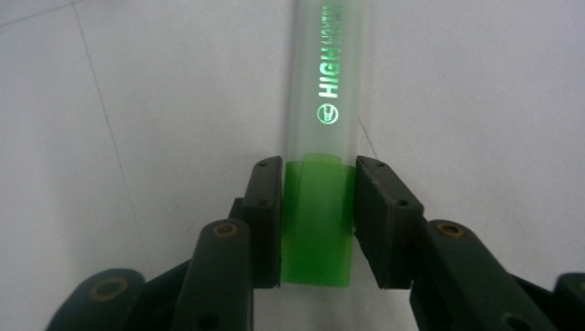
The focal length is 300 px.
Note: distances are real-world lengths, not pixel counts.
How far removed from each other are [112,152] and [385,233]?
0.340 feet

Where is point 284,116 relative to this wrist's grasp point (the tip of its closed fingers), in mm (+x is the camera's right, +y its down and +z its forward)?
(-12, -25, 5)

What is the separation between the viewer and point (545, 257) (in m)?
0.108

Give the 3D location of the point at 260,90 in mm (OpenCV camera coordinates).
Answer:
(-13, -30, 119)

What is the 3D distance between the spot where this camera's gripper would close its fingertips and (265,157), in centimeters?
2.1

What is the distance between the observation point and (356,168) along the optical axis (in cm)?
9.0

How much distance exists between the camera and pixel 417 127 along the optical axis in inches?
4.59

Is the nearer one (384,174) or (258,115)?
(384,174)

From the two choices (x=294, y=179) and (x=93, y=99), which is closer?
(x=294, y=179)

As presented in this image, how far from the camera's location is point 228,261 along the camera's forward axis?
58 mm

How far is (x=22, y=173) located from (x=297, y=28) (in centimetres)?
12.0

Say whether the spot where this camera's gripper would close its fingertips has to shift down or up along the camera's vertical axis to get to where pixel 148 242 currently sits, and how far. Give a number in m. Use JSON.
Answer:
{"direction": "down", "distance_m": 0.022}

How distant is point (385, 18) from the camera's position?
0.125m

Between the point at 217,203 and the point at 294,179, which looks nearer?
the point at 294,179

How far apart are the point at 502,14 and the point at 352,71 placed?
0.238 ft

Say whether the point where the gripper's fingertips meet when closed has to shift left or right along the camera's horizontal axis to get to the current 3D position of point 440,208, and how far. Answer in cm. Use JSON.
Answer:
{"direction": "right", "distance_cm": 4.7}

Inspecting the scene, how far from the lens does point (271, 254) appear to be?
73mm

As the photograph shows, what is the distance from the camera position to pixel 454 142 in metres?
0.116

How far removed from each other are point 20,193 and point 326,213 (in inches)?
4.53

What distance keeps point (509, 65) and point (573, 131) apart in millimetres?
35

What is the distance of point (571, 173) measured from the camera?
113 mm

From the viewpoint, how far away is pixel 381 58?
122mm

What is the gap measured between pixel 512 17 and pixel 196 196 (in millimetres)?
148

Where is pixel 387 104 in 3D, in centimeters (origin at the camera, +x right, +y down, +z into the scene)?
(3.8, -2.4, 11.8)

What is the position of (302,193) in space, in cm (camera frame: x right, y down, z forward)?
(0.3, 0.8, 8.5)
